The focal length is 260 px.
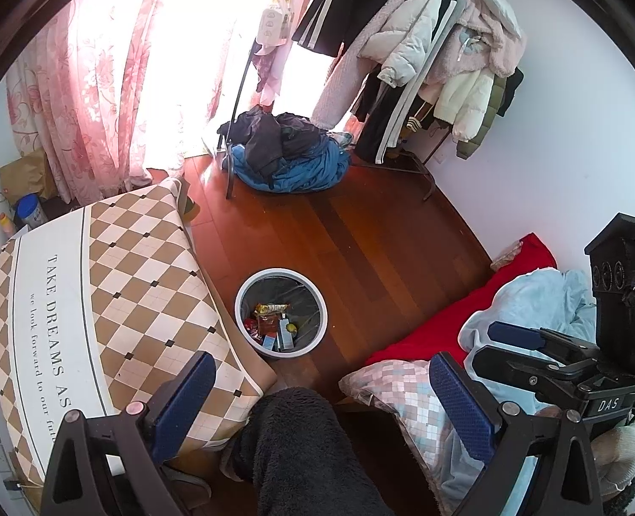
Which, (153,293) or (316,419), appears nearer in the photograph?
(316,419)

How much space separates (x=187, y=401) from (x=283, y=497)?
1.089 feet

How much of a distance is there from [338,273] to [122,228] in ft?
2.844

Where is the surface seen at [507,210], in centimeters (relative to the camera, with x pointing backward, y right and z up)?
(-137.9, 126.9, 34.3)

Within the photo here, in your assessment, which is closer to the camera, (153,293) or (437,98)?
(153,293)

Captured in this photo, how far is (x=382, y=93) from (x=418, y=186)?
952 mm

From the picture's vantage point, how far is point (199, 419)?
32.4cm

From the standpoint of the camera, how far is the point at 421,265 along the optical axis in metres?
1.348

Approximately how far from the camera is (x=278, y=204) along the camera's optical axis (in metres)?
1.228

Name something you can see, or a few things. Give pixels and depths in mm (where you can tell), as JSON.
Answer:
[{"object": "white round trash bin", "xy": [280, 272], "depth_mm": 716}, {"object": "red sheet", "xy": [467, 311]}, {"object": "brown-and-cream checked cloth", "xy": [127, 286], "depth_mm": 390}, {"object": "loaded rack", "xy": [425, 74]}]

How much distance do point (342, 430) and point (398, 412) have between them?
158 millimetres

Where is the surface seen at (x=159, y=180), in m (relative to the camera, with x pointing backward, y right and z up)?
(-1.069, -0.773, 0.394)

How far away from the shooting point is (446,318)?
0.814 m

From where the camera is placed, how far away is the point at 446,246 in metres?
1.532

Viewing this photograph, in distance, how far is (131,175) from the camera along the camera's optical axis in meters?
0.928

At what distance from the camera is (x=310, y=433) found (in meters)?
0.321

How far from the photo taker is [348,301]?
106.6 cm

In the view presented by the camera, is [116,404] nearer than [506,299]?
Yes
